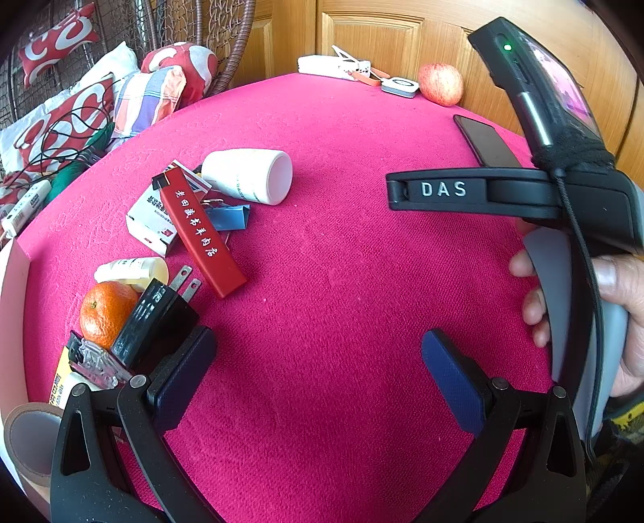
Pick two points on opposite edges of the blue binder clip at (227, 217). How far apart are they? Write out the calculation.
Real span ≈ 1.6 cm
Opposite edges: (227, 205), (228, 231)
Apparent span = √((228 − 227)² + (231 − 205)²) = 26 px
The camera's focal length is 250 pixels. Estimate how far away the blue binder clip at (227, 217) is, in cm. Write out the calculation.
Depth = focal length × real span / apparent span = 250 × 1.6 / 26 = 15.4 cm
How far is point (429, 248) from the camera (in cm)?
14.9
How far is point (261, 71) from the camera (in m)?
0.53
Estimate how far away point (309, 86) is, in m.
0.36
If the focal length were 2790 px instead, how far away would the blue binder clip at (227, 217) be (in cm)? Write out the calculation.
Depth = focal length × real span / apparent span = 2790 × 1.6 / 26 = 171.7 cm
